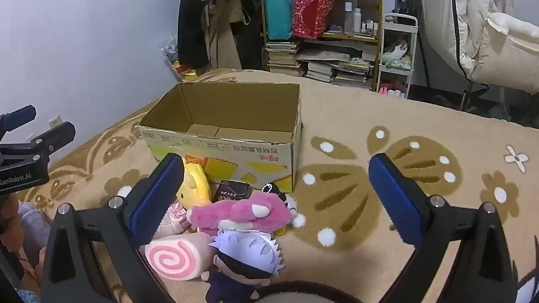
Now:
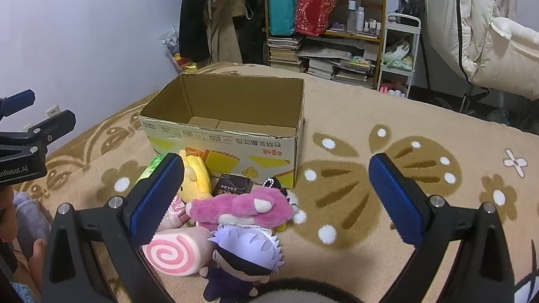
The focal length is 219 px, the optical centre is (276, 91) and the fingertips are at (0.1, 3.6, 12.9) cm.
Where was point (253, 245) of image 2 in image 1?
[252, 249]
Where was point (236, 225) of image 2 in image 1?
[235, 230]
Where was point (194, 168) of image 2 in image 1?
[193, 176]
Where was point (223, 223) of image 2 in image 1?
[223, 229]
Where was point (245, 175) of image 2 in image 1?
[244, 181]
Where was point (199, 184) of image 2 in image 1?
[199, 191]
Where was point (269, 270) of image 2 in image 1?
[269, 274]
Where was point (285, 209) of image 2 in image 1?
[283, 213]
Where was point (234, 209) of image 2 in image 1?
[233, 215]
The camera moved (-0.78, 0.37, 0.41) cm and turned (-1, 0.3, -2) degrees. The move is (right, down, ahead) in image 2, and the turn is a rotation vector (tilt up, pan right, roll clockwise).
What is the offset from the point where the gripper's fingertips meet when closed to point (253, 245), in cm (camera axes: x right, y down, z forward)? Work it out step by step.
Match in image 1: (252, 249)
Lens distortion: too large to triangulate
Estimated depth: about 18.6 cm
Right of the camera: about -2.4 cm
Down from the camera: about 16.0 cm
Offset = (right, down, depth) - fingertips = (-2.4, 16.0, 18.6) - (0.1, 3.6, 12.9) = (-2.5, 12.4, 5.7) cm
Between the fingers? no
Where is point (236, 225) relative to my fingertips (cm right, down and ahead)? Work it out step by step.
Match in image 1: (235, 230)
Lens distortion: too large to triangulate
Estimated depth: about 20.8 cm
Right of the camera: about -4.5 cm
Down from the camera: about 14.9 cm
Offset = (right, down, depth) - fingertips = (-4.5, 14.9, 20.8) - (0.1, 3.6, 12.9) = (-4.6, 11.3, 7.9) cm
Between the fingers? no
